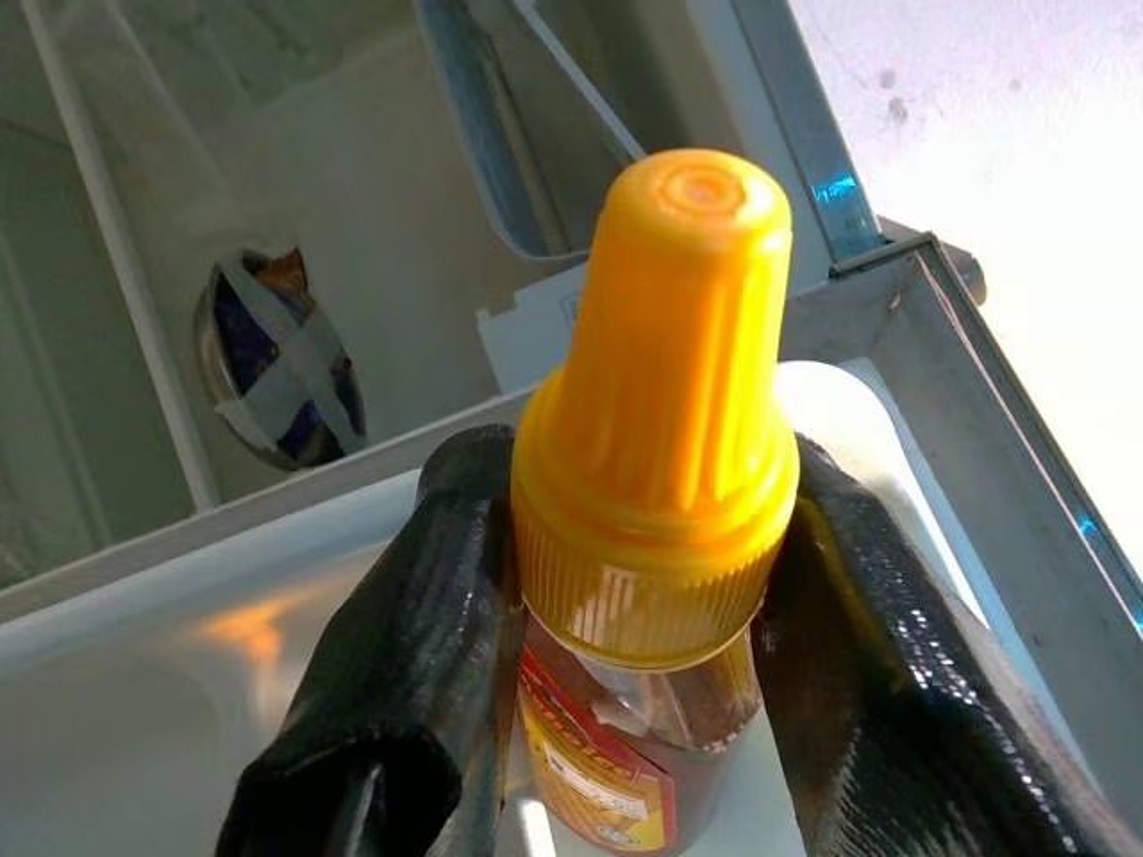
[INFO] required jaw opening for the yellow cap: 2.4 centimetres.
[INFO] the yellow cap longest visible dimension: 5.2 centimetres.
[INFO] the yellow cap z-depth: 6.3 centimetres.
